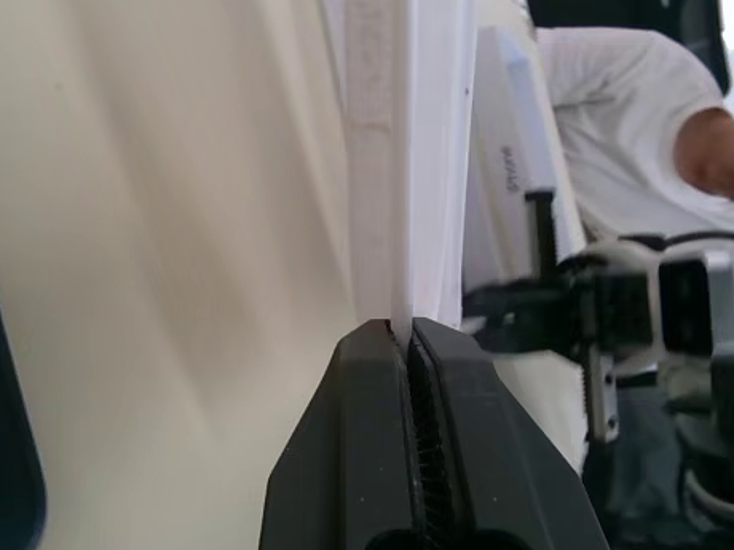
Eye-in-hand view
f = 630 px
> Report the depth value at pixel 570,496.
I'd estimate 63 mm.
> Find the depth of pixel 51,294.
I'd estimate 113 mm.
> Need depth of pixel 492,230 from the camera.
About 375 mm.
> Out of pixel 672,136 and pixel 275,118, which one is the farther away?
Pixel 672,136 is farther.
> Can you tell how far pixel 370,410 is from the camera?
It's roughly 70 mm from the lens.
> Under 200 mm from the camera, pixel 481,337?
nope
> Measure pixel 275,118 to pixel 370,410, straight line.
I'd say 141 mm.
